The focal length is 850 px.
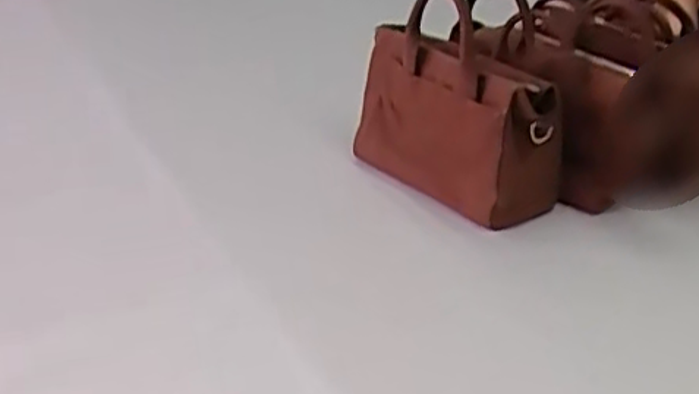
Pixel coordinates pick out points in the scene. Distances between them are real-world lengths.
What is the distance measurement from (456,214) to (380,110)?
174 mm

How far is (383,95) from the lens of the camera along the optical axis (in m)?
1.101

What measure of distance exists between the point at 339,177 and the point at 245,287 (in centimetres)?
19.6

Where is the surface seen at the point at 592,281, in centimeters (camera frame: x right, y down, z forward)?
(29.2, 10.2, 102.9)

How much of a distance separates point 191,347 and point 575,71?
0.636m

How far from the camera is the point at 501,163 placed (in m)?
0.943

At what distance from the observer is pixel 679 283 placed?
3.396 ft

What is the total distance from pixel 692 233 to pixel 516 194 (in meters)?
0.251

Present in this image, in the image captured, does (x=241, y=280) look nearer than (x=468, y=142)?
No

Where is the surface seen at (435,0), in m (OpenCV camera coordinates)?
(0.104, -0.236, 1.026)

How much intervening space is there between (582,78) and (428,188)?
0.760 feet

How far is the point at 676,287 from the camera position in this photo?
1.031m

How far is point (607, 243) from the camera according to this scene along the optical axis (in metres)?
1.049

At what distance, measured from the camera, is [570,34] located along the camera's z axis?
3.596ft

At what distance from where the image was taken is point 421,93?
105.1cm

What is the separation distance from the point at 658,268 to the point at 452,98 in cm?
32.5

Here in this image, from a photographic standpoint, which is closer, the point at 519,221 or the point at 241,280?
the point at 519,221

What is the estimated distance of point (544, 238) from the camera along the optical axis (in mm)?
1050

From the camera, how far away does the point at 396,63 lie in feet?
3.505

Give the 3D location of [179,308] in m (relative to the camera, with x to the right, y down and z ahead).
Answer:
(-0.231, 0.152, 1.152)
